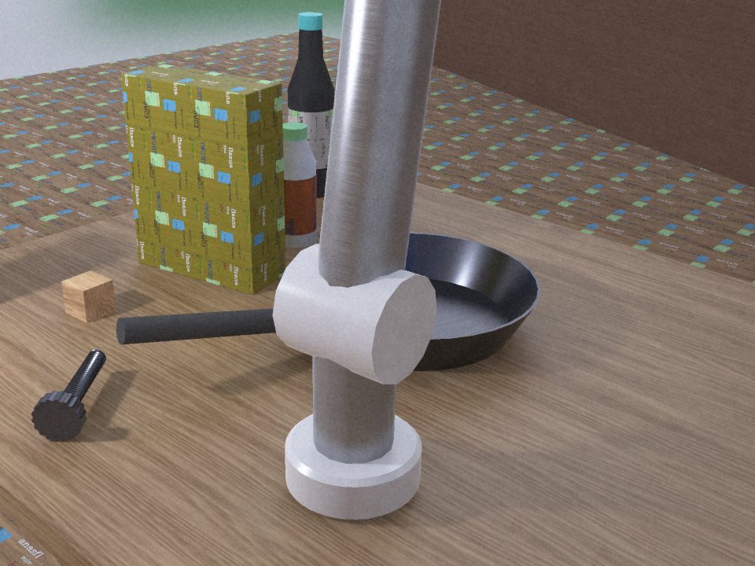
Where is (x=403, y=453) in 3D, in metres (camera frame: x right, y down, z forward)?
(0.018, 0.119, 0.640)

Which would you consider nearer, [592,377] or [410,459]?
[410,459]

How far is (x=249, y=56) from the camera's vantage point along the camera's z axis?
6203 millimetres

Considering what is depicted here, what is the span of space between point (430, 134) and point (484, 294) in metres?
3.740

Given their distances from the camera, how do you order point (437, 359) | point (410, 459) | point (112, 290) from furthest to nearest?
point (112, 290)
point (437, 359)
point (410, 459)

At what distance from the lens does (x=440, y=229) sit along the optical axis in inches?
44.09

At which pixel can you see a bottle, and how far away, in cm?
(312, 93), 114.9 cm

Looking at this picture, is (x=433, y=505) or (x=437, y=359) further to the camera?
(x=437, y=359)

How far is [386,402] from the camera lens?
0.621 meters

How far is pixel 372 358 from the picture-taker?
56.5cm

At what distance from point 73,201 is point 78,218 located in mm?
198

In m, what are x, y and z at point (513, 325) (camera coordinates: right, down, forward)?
(0.120, 0.038, 0.810)

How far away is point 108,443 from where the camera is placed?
2.304 ft

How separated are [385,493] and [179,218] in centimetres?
44.5

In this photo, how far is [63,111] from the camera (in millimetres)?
4833

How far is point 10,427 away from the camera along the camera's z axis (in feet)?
2.359

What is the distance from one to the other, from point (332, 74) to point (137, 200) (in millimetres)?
4964

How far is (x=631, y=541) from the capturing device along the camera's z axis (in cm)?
61.6
